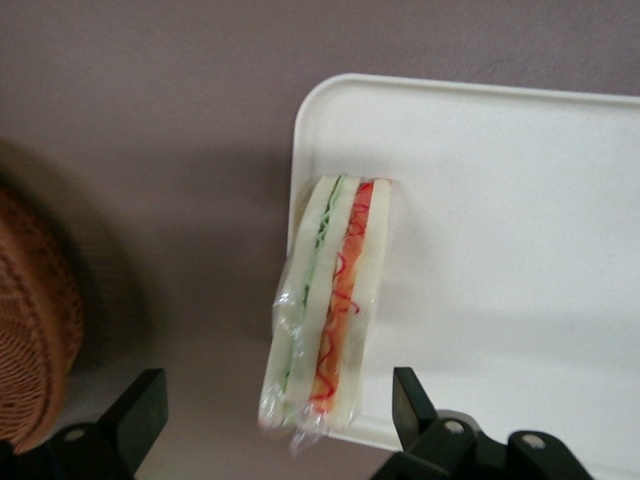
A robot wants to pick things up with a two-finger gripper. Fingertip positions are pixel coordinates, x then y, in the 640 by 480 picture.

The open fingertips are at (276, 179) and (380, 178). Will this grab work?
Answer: No

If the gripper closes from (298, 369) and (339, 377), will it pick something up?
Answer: No

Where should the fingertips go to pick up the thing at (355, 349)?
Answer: [[255, 358], [388, 381]]

